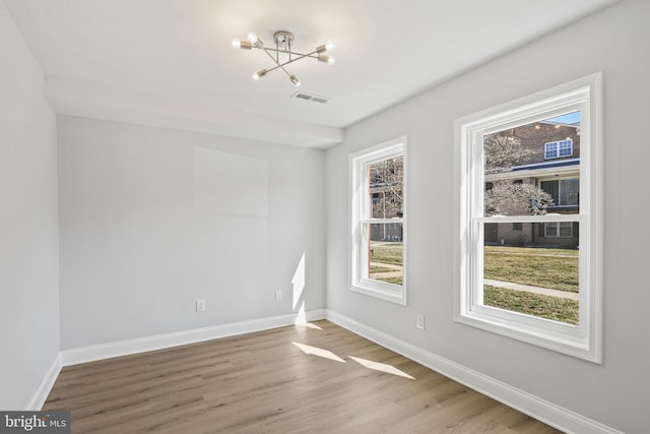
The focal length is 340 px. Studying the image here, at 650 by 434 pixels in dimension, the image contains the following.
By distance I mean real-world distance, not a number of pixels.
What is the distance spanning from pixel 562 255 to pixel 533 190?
0.49 m

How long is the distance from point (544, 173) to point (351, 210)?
7.27 feet

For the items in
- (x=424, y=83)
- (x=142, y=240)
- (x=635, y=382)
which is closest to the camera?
(x=635, y=382)

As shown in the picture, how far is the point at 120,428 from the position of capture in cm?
220

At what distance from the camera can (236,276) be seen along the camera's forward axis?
405 centimetres

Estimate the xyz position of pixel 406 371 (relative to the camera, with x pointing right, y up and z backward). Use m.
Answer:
(0.73, -1.38, -3.00)

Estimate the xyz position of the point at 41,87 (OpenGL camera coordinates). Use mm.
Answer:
(-2194, 997, -2604)

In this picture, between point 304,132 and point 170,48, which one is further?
point 304,132

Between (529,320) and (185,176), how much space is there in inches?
139

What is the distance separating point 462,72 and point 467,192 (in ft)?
3.22

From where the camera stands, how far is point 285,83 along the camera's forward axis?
2.98 m

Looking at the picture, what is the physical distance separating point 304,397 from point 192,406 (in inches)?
32.3

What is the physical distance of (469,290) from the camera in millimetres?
2809

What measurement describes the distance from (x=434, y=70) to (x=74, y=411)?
3712 millimetres

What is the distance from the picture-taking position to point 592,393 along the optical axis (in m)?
2.00

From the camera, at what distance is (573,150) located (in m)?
2.21

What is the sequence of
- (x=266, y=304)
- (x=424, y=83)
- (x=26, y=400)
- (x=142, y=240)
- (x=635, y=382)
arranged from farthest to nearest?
(x=266, y=304), (x=142, y=240), (x=424, y=83), (x=26, y=400), (x=635, y=382)

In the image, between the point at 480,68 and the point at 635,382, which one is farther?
the point at 480,68

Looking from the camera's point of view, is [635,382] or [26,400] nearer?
[635,382]

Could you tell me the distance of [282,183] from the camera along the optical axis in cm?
439

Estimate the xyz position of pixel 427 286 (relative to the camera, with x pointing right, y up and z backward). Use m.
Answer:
(0.95, -0.64, -3.12)

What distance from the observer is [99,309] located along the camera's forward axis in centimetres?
332

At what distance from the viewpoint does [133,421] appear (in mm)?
2285
